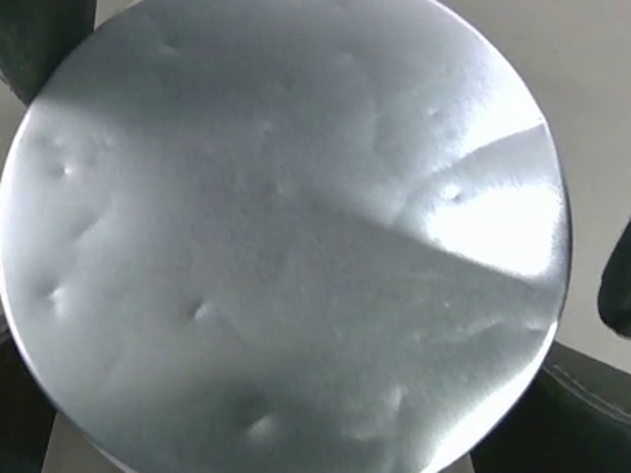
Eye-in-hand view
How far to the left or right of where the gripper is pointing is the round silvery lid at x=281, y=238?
0.003m right
